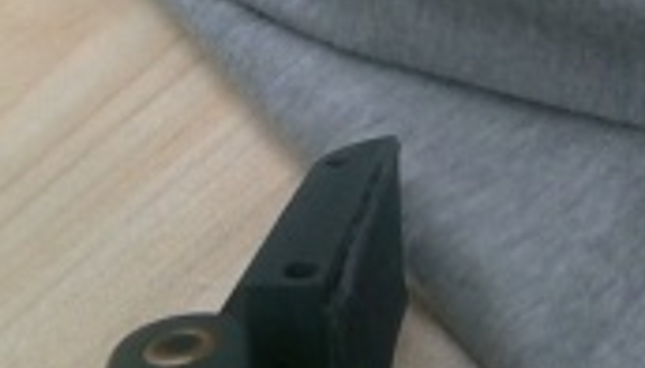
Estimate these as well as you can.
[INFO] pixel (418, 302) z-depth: 10.2 cm
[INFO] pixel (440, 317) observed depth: 10.1 cm
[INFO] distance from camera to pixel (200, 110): 13.4 cm
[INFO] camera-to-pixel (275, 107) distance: 11.3 cm
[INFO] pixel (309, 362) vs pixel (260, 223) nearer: Pixel (309, 362)
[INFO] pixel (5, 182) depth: 13.5 cm
